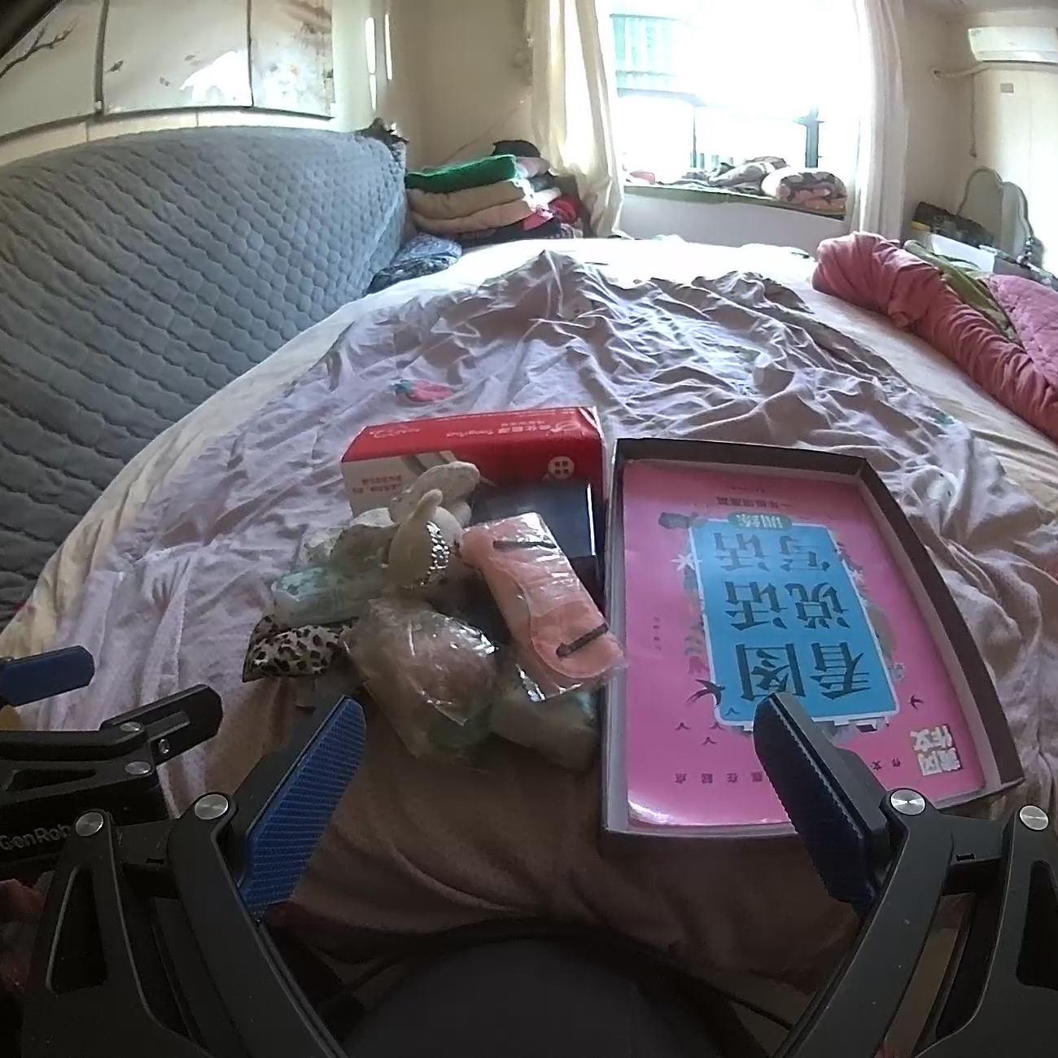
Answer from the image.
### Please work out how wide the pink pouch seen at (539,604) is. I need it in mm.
41 mm

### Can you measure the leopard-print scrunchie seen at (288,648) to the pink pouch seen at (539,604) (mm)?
122 mm

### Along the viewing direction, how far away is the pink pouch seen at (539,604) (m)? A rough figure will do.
0.22 m

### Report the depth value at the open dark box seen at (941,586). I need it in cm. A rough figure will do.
26 cm

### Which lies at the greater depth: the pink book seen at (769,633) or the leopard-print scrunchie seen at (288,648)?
the pink book

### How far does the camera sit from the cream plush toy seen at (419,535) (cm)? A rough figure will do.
23 cm

